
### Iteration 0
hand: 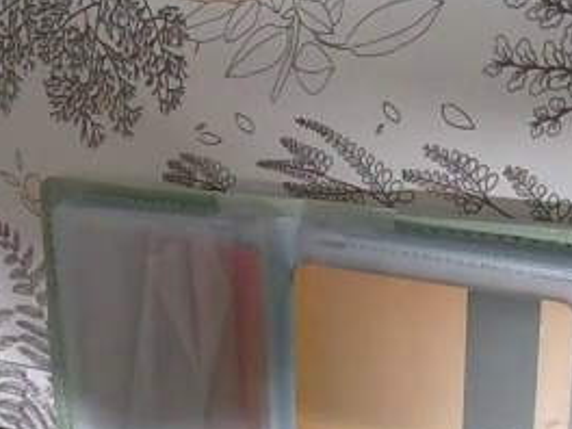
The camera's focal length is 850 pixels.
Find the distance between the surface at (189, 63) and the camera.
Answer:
18.4 cm

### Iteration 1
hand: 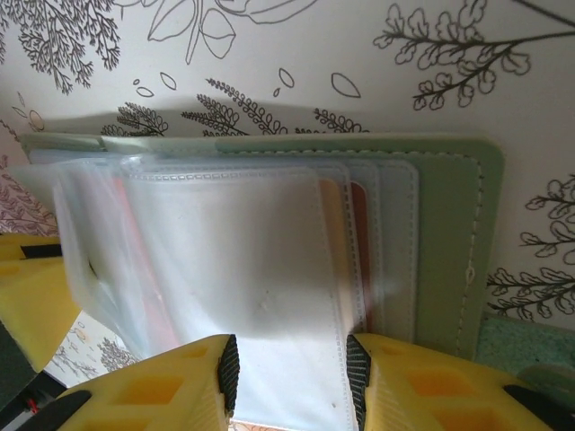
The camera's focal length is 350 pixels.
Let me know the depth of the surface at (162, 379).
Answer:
6.9 cm
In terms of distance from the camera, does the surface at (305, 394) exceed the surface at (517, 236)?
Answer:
yes
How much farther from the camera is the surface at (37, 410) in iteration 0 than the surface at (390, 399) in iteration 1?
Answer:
17.7 cm
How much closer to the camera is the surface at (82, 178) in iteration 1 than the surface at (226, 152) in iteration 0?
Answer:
7.3 cm
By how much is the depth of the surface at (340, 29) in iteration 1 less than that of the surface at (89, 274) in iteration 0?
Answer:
14.7 cm
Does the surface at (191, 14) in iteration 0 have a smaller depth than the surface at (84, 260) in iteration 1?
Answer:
no
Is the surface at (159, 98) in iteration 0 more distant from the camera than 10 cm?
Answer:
yes
